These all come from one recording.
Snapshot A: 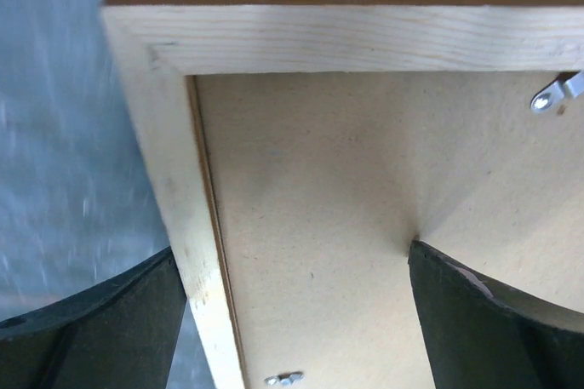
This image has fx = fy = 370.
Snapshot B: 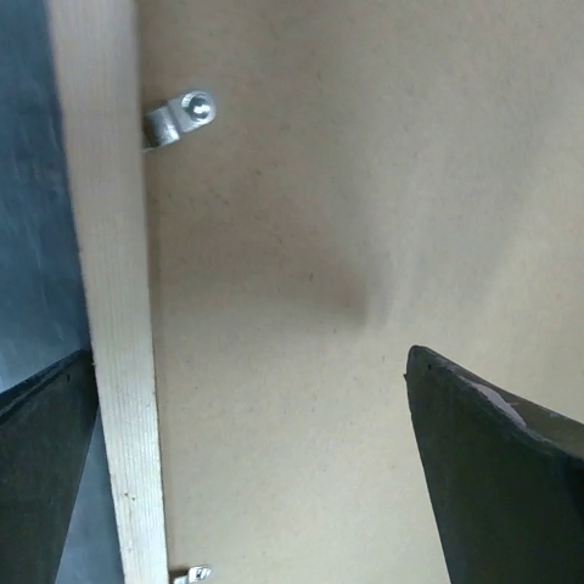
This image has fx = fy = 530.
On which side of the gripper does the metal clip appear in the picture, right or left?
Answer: Left
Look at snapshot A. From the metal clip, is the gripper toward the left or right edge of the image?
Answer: Left
